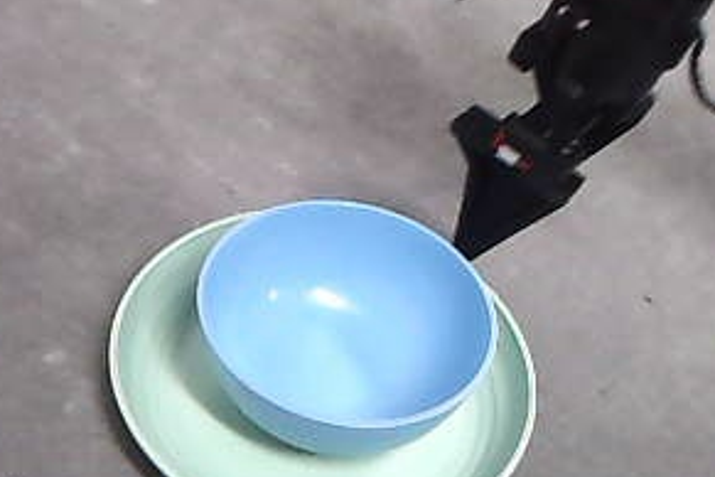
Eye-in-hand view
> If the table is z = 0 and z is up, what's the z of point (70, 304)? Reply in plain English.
Point (70, 304) is 0.0 cm above the table.
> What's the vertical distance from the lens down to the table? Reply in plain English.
The lens's height over the table is 41.8 cm.
